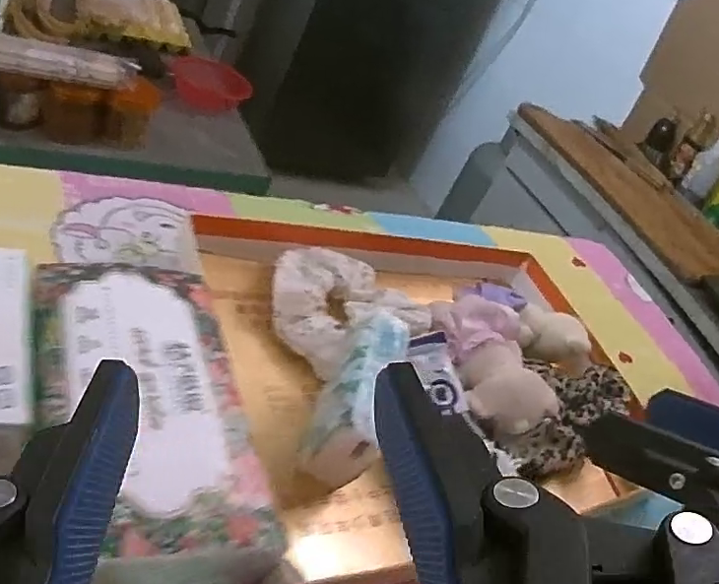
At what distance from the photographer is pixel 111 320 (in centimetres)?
23.1

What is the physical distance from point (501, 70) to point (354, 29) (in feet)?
1.911

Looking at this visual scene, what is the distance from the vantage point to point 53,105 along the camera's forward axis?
33.59 inches

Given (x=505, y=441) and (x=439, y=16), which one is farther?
(x=439, y=16)

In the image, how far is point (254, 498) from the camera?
0.679 ft

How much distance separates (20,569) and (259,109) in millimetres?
2133

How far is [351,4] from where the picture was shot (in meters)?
1.817

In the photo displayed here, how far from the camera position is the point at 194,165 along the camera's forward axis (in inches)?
39.12

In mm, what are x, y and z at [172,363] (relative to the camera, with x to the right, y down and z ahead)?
(-72, 29, 230)

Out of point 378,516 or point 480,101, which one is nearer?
point 378,516

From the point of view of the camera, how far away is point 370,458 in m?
0.261

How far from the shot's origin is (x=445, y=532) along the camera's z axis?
8.0 centimetres

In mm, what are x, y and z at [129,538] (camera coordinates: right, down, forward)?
(-69, 80, 172)

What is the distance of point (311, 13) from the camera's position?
5.850ft

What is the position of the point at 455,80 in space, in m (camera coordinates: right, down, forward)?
(0.390, -0.806, 2.245)

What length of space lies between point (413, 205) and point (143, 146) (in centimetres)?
157.4

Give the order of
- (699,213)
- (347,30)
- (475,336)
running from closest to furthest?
1. (475,336)
2. (699,213)
3. (347,30)

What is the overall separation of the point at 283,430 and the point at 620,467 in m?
0.170

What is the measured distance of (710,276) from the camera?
3.186 ft

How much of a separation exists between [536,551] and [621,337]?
51.9 centimetres

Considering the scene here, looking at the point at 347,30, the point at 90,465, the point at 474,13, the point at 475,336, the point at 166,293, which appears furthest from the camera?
the point at 474,13

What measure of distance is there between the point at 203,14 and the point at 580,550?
2129mm

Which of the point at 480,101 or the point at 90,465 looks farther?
the point at 480,101
